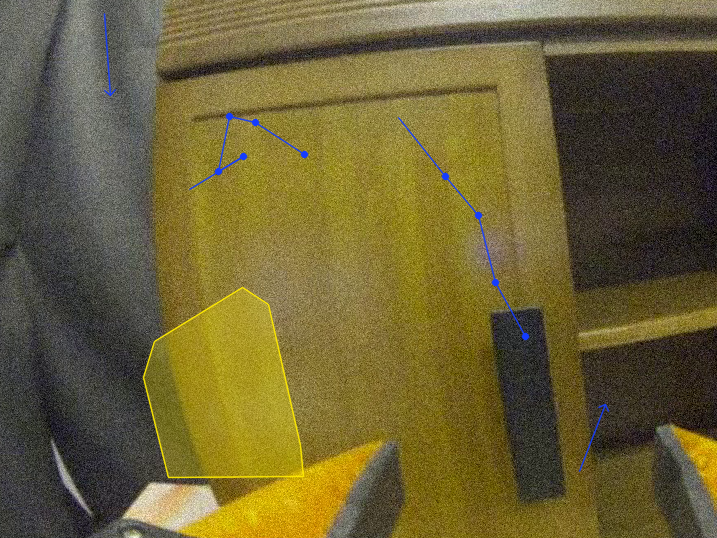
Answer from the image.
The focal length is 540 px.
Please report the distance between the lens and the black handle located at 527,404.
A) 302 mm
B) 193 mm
A) 302 mm
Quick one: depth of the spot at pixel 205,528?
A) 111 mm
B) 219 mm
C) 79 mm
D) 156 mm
A) 111 mm
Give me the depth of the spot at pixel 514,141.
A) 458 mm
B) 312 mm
B) 312 mm
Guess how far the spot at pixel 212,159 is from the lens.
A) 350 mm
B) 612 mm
A) 350 mm
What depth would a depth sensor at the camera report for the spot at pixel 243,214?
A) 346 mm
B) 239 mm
A) 346 mm
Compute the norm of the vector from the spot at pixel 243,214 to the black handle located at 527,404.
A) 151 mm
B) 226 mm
B) 226 mm
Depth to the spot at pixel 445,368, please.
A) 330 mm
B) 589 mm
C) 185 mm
A) 330 mm
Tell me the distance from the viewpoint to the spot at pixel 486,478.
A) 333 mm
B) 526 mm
A) 333 mm
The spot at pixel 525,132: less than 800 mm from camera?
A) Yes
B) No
A) Yes
